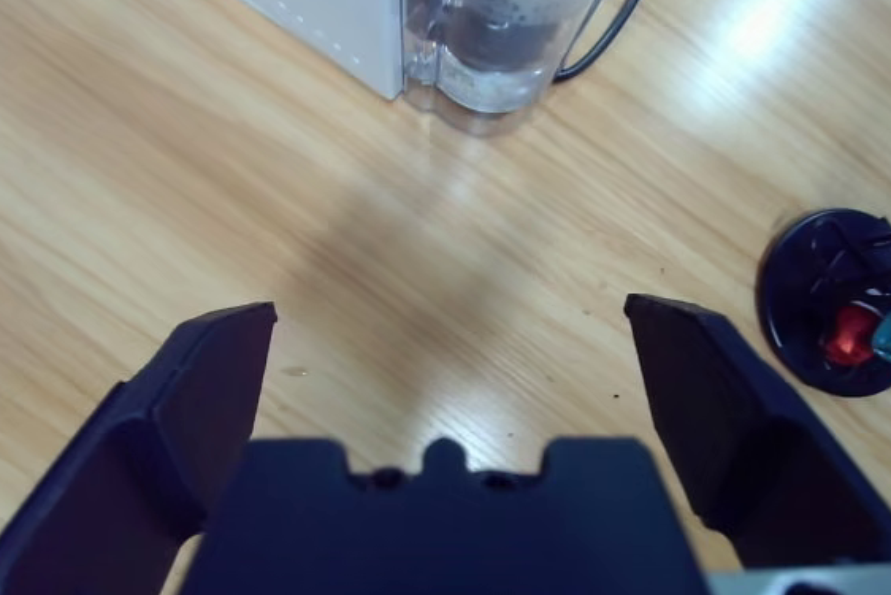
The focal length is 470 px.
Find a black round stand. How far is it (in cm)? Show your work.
Position in the image: (818, 254)
Edge pixels: (828, 391), (842, 209)
Span in the image = sqrt((842 - 828)**2 + (391 - 209)**2) = 183 px
True span ~ 10.8 cm
Depth = focal length * true span / span in the image = 470 * 10.8 / 183 = 27.7 cm
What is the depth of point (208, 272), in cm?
25.4
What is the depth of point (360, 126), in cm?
26.7
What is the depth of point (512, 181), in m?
0.271
